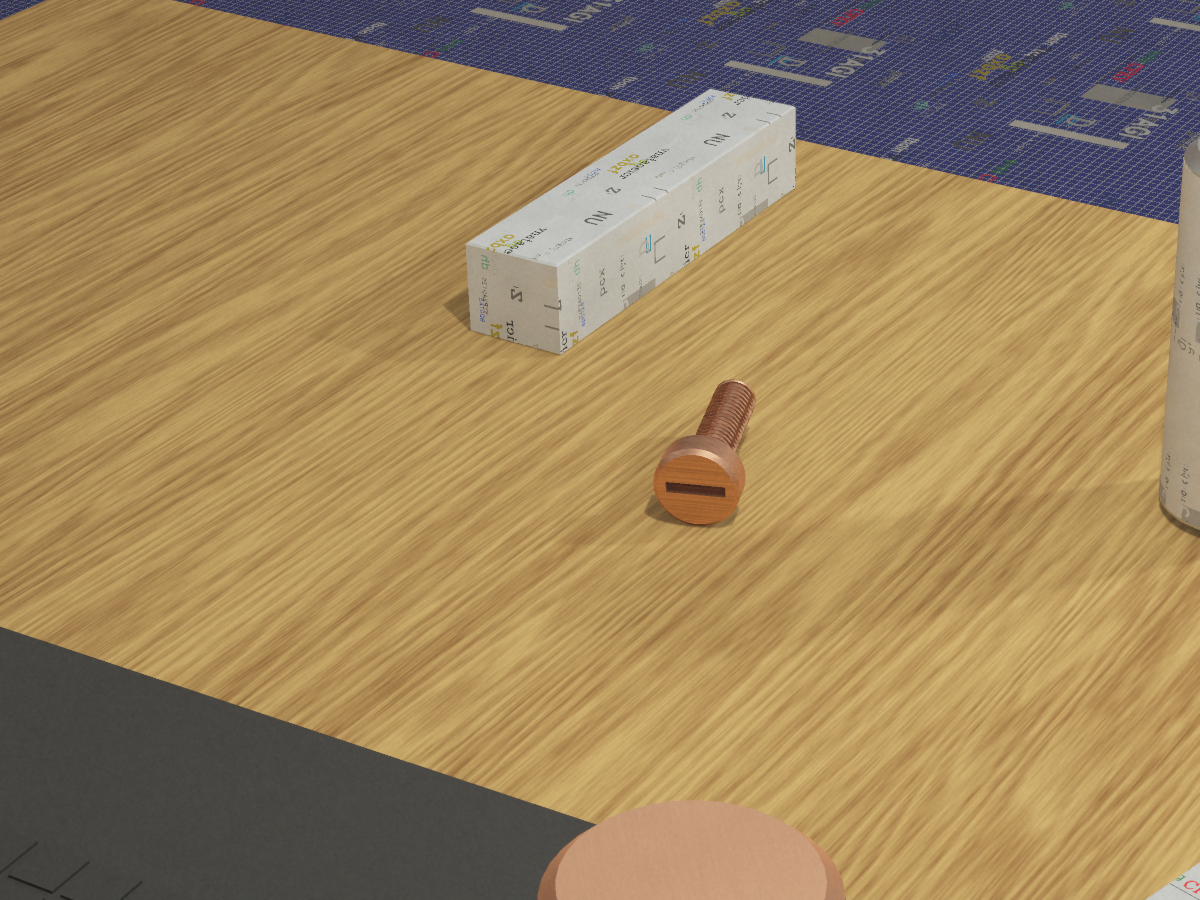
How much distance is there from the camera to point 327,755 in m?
0.84

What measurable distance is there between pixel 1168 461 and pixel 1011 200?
271 mm

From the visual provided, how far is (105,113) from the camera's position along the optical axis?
1.32 m

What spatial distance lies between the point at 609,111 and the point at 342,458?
33.8 centimetres

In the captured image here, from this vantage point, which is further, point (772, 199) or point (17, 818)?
point (772, 199)

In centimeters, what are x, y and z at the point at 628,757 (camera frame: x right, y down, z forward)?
(0.9, 9.3, 85.2)

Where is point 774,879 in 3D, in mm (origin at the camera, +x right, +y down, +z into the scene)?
(37, 92, 601)

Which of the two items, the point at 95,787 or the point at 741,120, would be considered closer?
the point at 95,787

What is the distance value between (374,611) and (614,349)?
0.20 meters

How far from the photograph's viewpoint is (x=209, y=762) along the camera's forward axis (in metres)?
0.84

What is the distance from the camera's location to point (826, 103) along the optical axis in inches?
122.21

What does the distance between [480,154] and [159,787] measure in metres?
0.50

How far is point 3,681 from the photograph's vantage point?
87.8 cm

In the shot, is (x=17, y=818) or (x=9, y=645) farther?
(x=9, y=645)

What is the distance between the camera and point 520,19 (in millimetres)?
3367

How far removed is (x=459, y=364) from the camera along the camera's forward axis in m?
1.08

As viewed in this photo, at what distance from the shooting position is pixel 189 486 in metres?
1.01

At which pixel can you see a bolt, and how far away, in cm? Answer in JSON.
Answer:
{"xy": [707, 461], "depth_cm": 95.6}
